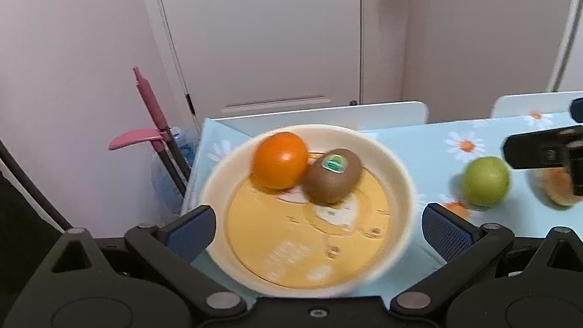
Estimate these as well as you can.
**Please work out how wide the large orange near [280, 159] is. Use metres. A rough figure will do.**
Somewhere near 0.05 metres.

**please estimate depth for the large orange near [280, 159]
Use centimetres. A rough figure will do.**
I'd say 31 centimetres.

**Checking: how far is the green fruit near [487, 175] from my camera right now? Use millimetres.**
282 millimetres, roughly.

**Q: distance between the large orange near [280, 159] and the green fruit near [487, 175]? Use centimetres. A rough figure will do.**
~20 centimetres

